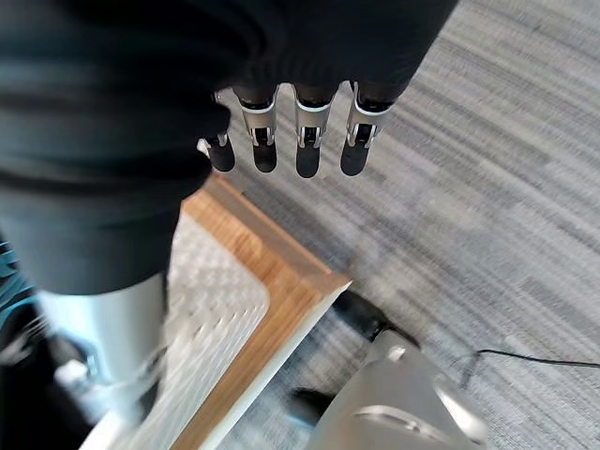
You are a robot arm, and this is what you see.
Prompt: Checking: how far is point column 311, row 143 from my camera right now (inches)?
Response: About 6.6 inches.

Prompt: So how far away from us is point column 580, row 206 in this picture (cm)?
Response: Roughly 49.8 centimeters.

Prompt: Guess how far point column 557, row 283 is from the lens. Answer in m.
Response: The camera is 0.494 meters from point column 557, row 283.

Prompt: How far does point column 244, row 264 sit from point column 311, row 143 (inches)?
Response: Roughly 3.7 inches.

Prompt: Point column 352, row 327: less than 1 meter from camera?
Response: Yes.

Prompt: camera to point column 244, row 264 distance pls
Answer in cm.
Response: I'd say 20.6 centimeters.

